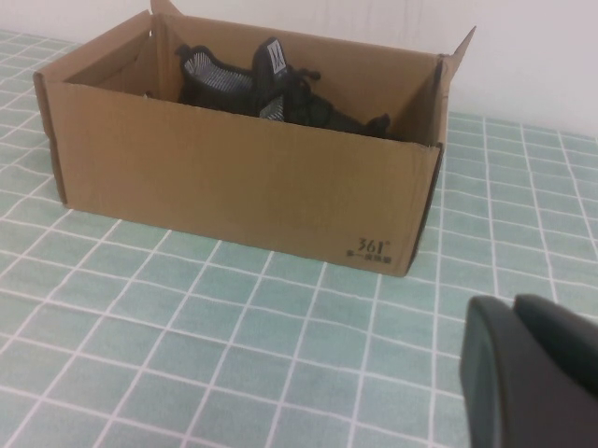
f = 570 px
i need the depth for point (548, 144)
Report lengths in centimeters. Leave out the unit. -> 70.4
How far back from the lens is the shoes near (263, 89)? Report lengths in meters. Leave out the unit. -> 0.558
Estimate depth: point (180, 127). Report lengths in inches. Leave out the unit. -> 17.1
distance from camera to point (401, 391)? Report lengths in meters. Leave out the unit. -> 0.377
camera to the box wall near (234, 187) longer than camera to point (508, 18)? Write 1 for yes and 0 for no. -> 0
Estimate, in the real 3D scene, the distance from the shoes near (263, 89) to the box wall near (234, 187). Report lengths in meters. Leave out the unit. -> 0.146
